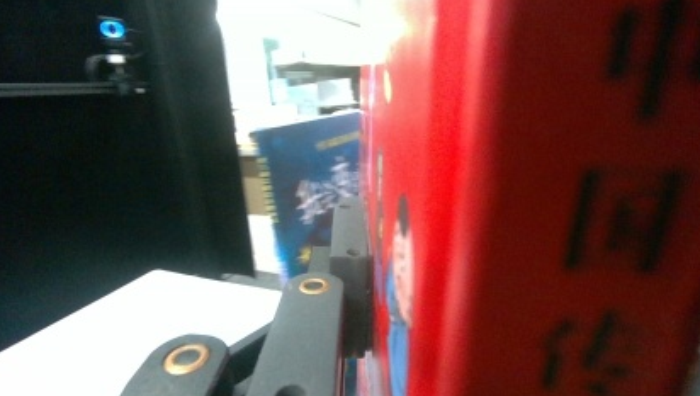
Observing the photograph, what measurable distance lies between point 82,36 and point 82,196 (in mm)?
561

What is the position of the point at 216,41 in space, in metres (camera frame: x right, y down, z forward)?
(-0.522, -0.612, 1.445)

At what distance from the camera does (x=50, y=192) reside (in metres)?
1.210

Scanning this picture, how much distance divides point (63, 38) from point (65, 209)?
57.9 centimetres

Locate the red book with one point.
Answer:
(537, 201)

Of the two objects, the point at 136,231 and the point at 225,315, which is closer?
the point at 225,315

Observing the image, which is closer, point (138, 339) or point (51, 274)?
point (138, 339)

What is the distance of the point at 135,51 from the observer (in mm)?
1410

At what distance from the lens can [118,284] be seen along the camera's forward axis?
4.697 feet

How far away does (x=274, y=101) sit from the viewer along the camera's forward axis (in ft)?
15.667

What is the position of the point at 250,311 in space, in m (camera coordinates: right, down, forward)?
(-0.155, 0.177, 0.573)

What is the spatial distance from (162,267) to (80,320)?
3.653 feet

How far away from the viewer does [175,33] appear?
145.8cm

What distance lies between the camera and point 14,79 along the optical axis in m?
1.127

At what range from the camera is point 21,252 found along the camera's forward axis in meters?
1.140

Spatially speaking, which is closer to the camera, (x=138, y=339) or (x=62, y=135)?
(x=138, y=339)

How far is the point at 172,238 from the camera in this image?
1.657m

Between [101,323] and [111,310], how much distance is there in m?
0.039
